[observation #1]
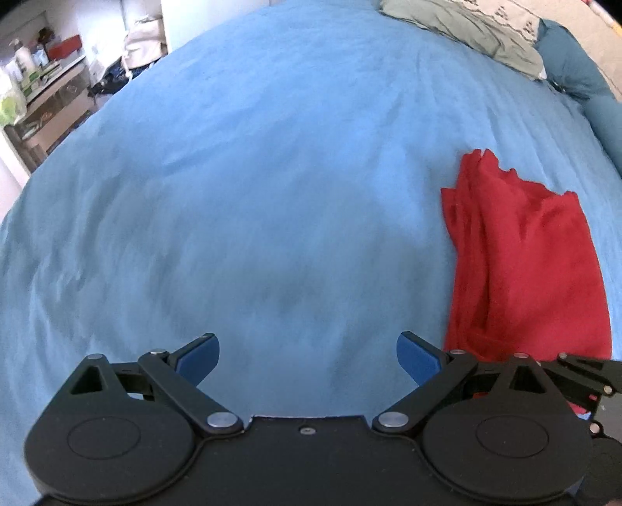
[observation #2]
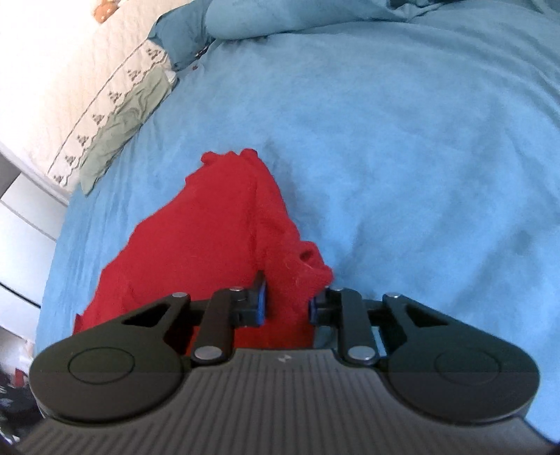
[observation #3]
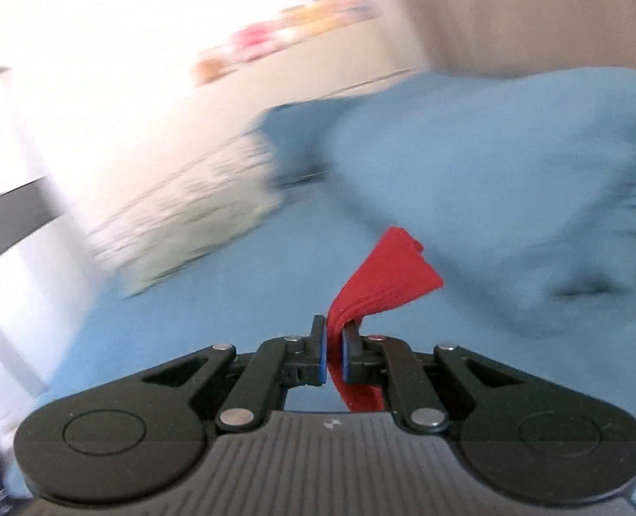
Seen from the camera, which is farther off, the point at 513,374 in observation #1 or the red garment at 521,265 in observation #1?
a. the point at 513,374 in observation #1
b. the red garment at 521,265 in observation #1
b
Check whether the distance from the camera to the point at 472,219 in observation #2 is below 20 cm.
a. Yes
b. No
a
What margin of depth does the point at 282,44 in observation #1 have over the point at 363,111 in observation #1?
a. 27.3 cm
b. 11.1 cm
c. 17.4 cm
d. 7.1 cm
d
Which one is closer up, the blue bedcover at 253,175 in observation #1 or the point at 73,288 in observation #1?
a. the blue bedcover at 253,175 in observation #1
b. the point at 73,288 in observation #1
b
